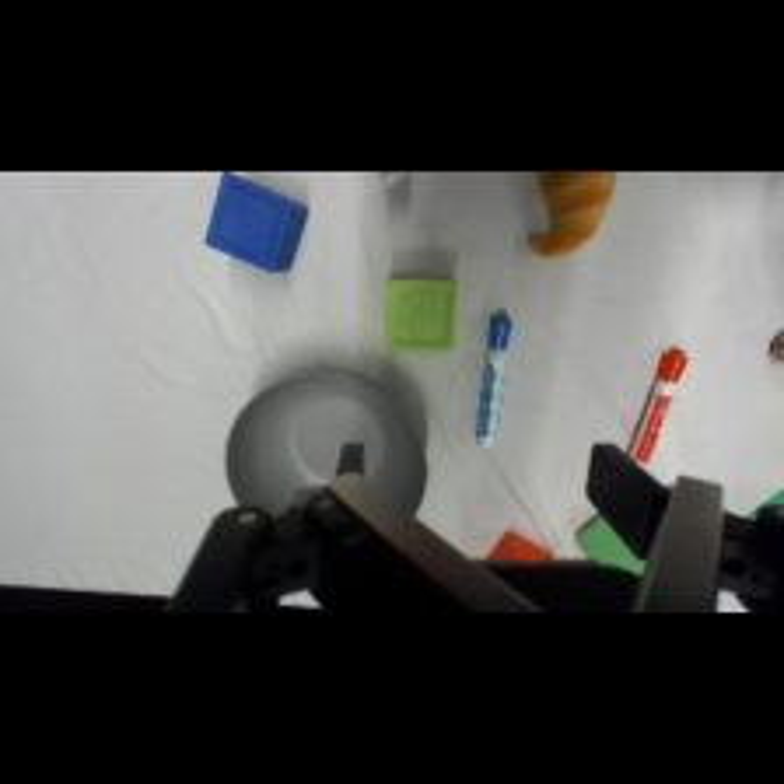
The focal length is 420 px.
the striped plush toy camera depth: 32.0 centimetres
the green cube at 421,313 width (real): 5.5 centimetres
viewer distance to the blue pen at 491,400: 38.5 centimetres
